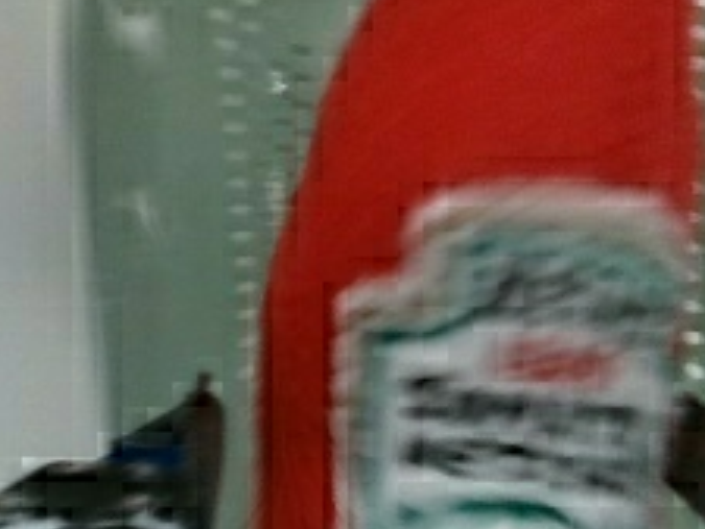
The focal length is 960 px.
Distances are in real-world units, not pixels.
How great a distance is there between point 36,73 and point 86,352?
8.3 cm

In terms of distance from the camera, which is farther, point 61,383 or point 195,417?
point 61,383

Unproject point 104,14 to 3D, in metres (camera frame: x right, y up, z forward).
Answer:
(-0.073, 0.074, 0.281)

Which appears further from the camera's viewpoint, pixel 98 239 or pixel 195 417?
pixel 98 239

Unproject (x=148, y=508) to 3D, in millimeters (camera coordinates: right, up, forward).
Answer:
(-24, -29, 113)

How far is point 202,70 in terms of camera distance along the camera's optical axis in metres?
0.28

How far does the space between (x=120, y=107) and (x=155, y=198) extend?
2.9cm

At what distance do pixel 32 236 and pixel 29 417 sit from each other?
0.170 ft

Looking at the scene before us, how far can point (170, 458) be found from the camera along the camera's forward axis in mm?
127

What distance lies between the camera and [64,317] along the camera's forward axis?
271 mm

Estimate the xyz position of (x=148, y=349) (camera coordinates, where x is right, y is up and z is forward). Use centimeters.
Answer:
(-5.9, -2.5, 27.7)

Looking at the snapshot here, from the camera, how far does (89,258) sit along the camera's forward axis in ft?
0.91

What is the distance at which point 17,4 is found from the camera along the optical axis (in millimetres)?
276

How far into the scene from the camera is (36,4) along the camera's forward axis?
27.7 cm

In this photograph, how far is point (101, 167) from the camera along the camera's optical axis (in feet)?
0.92

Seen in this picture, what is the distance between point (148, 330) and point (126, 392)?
19 mm

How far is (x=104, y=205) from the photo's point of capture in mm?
279

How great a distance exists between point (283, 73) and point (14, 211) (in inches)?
3.50

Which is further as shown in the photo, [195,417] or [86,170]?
[86,170]

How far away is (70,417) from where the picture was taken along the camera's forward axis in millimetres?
268
